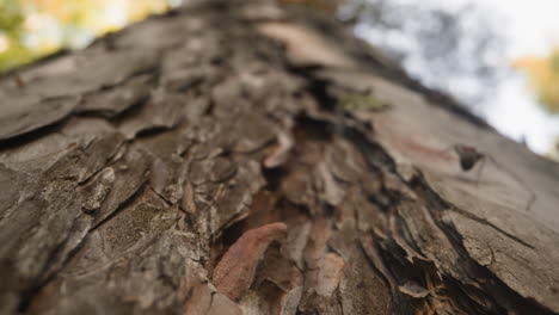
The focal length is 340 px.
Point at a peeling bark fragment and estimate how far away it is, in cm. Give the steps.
Position in the image: (244, 259)
Endpoints: (220, 291), (274, 223)
Apparent span = √((274 - 220)² + (291 - 223)²) = 87 px
Actual span ≈ 3.8 cm
Distance = focal length × actual span / apparent span = 340 × 3.8 / 87 = 14.9 cm
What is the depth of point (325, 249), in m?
0.167
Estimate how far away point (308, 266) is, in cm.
16.0
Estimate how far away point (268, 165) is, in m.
0.208
